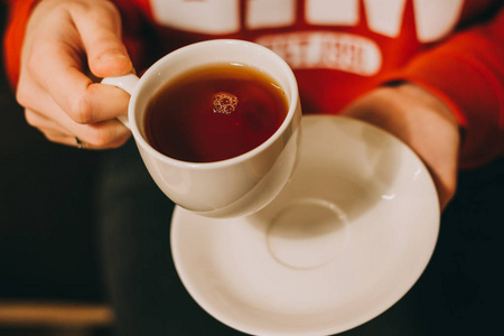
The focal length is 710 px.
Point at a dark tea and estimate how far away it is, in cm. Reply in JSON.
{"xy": [214, 113], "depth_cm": 40.8}
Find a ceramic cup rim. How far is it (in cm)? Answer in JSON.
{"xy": [242, 156], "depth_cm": 36.2}
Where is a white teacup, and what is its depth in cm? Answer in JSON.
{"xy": [227, 174], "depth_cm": 36.6}
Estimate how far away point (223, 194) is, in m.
0.38
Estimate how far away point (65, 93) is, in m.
0.41
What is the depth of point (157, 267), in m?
0.52
